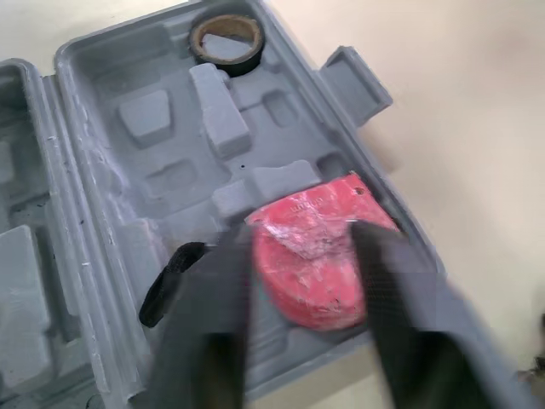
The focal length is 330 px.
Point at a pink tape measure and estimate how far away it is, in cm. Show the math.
Position in the image: (318, 256)
Edge pixels: (305, 189), (355, 323)
Apparent size = √((355 − 305)² + (323 − 189)²) = 143 px
Actual size ≈ 5.7 cm
Distance = focal length × actual size / apparent size = 330 × 5.7 / 143 = 13.2 cm
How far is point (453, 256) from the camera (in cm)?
14.7
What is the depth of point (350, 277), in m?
0.12
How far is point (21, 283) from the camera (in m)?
0.13
